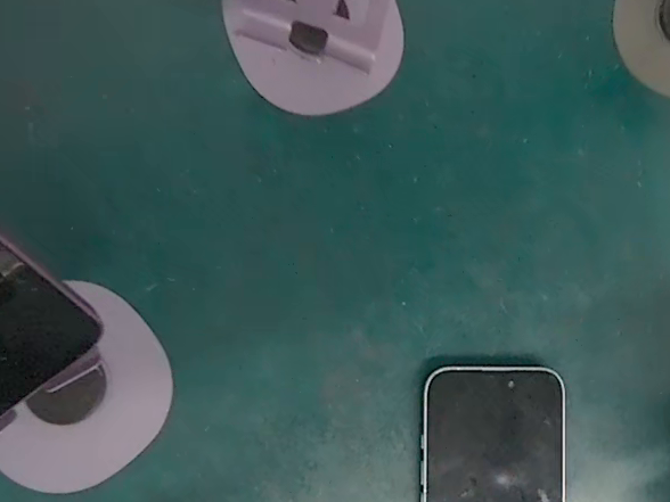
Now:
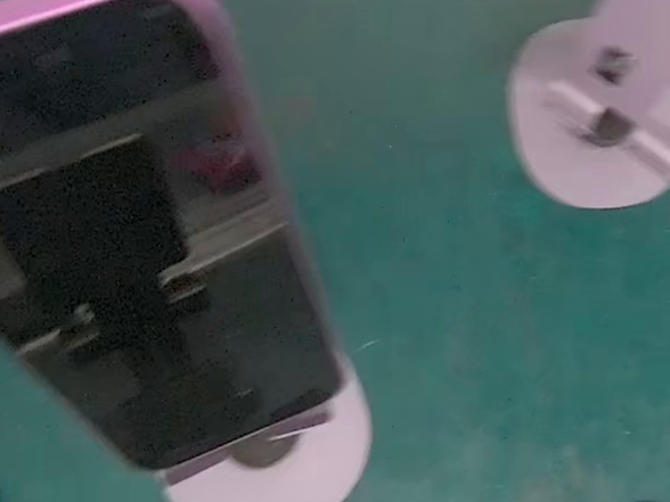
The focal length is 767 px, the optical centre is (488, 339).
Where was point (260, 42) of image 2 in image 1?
out of view
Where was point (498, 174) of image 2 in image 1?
[233, 105]
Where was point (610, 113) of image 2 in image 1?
[301, 26]
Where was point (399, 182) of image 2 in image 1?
[139, 135]
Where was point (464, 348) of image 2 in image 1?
[238, 269]
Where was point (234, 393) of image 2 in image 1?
out of view
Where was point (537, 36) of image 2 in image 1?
out of view
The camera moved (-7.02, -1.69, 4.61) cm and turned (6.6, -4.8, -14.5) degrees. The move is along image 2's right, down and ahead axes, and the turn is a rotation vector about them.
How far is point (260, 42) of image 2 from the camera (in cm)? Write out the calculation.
Match in image 1: out of view, so can't triangulate
Estimated depth ≈ 32.4 cm
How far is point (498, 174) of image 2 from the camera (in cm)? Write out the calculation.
Match in image 1: (233, 105)
Lens distortion: small, but non-square pixels can throw off triangulation
Estimated depth ≈ 33.6 cm
